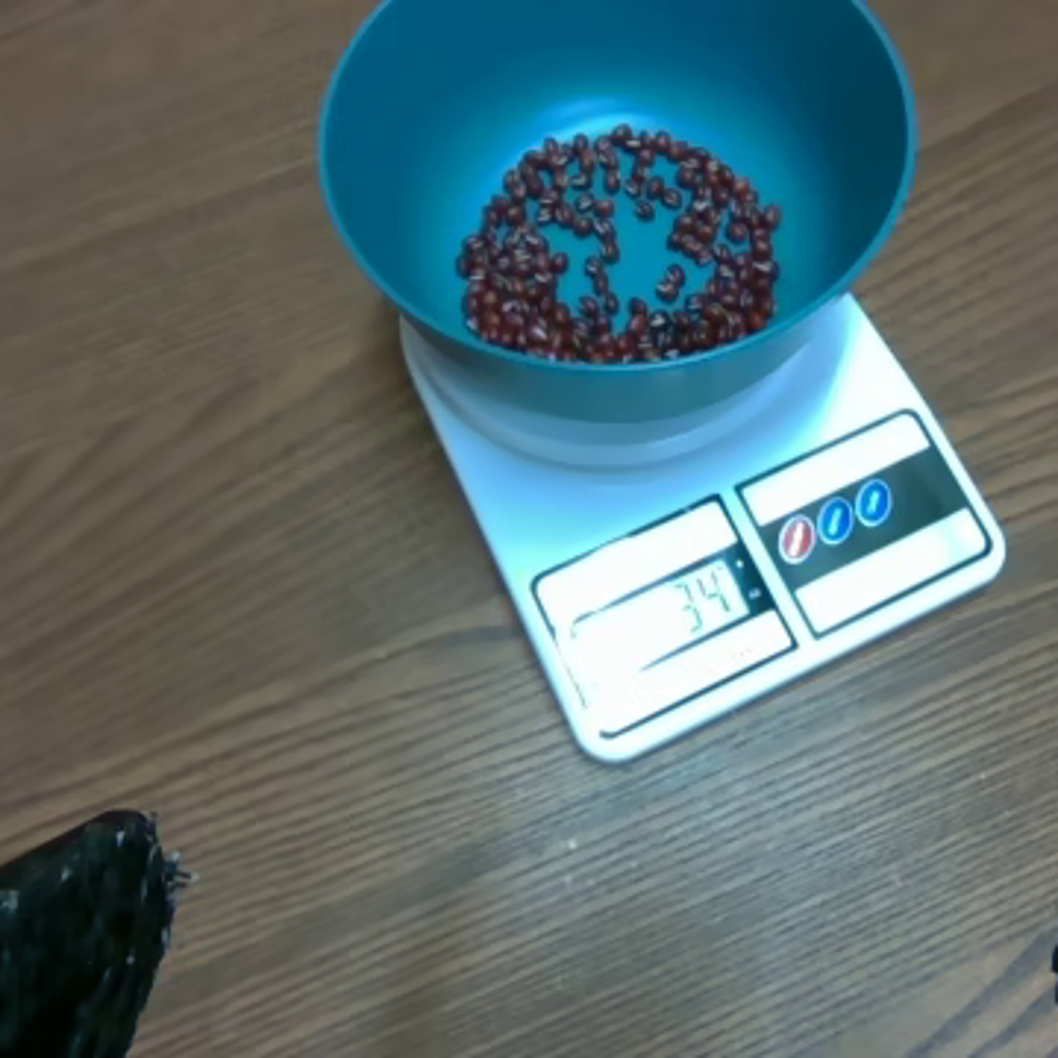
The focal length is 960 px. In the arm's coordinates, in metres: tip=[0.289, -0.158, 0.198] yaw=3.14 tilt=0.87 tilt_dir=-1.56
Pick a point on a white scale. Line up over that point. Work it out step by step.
White scale: pixel (727, 539)
Going straight down, the gripper lands at: (638, 923)
Offset right in the picture ~ 0.028 m
Offset up in the picture ~ 0.114 m
Picture right, in the arm's axes = (cos(yaw), sin(yaw)) = (cos(3.14), sin(3.14)) = (-1.000, 0.002)
Picture up, in the arm's axes = (-sin(yaw), cos(yaw)) = (-0.002, -1.000)
Move = offset right * picture right + offset up * picture up = 0.028 * (-1.000, 0.002) + 0.114 * (-0.002, -1.000) = (-0.028, -0.114) m
Target = tip + move = (0.289, -0.158) + (-0.028, -0.114) = (0.261, -0.272) m
Length of the move = sqrt((-0.028)**2 + (-0.114)**2) = 0.117 m
Lined up before the move (within 0.02 m)? 0.117 >= 0.02, so no
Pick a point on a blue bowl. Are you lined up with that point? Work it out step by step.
Blue bowl: pixel (765, 77)
Going straight down, the gripper lands at: (638, 923)
Offset right in the picture ~ 0.041 m
Offset up in the picture ~ 0.260 m
Picture right, in the arm's axes = (cos(yaw), sin(yaw)) = (cos(3.14), sin(3.14)) = (-1.000, 0.002)
Picture up, in the arm's axes = (-sin(yaw), cos(yaw)) = (-0.002, -1.000)
Move = offset right * picture right + offset up * picture up = 0.041 * (-1.000, 0.002) + 0.260 * (-0.002, -1.000) = (-0.042, -0.260) m
Target = tip + move = (0.289, -0.158) + (-0.042, -0.260) = (0.247, -0.418) m
Length of the move = sqrt((-0.042)**2 + (-0.260)**2) = 0.263 m
Lined up (within 0.02 m)? 0.263 >= 0.02, so no
